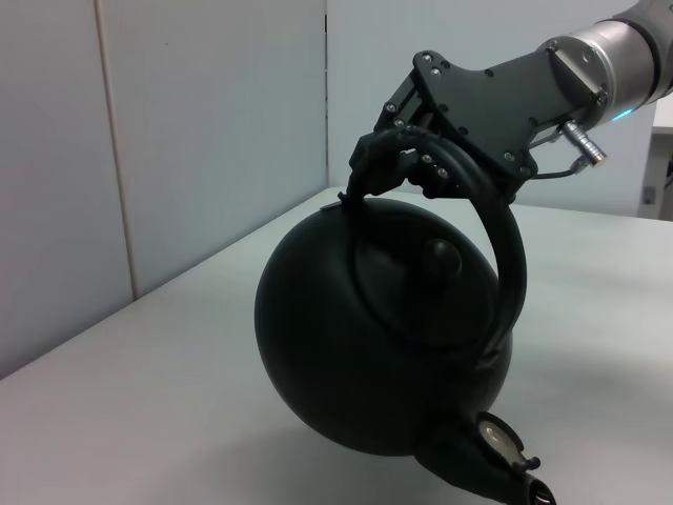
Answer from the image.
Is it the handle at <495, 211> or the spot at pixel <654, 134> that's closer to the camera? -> The handle at <495, 211> is in front.
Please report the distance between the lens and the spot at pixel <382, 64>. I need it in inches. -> The spot at pixel <382, 64> sits about 32.7 in away.
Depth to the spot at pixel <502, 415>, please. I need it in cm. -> 40.3 cm or so.
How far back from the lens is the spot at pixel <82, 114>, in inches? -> Around 19.1 in.
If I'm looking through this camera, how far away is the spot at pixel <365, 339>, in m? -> The depth is 0.268 m.
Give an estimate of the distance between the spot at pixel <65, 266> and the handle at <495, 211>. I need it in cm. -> Around 36.6 cm, point to point.
